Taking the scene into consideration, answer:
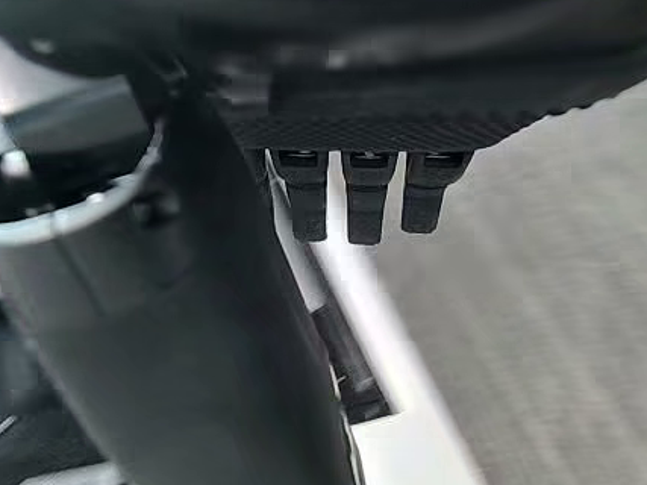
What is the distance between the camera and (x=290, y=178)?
12.6cm

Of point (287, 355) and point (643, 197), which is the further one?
point (643, 197)

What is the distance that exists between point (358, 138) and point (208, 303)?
43mm

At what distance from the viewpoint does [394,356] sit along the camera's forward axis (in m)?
0.607

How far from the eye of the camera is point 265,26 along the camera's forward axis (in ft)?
0.160

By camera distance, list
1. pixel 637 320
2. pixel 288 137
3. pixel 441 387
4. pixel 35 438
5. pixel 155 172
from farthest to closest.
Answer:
pixel 441 387
pixel 637 320
pixel 35 438
pixel 288 137
pixel 155 172

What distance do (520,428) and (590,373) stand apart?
0.119 metres

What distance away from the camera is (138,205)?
0.156 feet

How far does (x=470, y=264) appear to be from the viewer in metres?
0.695

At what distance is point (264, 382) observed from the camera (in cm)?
6.1

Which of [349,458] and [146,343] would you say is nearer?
[146,343]

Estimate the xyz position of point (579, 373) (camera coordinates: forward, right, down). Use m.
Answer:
(0.575, 0.330, 0.170)

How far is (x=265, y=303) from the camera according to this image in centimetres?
6.0

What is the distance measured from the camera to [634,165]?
581mm

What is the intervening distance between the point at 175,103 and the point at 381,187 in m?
0.095

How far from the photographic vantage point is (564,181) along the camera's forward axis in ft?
2.072

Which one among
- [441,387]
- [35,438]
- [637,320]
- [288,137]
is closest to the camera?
[288,137]

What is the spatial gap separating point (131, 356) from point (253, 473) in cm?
2.7

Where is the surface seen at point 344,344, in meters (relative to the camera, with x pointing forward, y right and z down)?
(0.544, 0.025, 0.125)

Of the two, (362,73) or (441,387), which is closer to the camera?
(362,73)

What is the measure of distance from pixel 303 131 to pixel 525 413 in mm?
649

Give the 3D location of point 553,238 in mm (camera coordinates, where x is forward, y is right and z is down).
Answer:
(626, 316, -4)
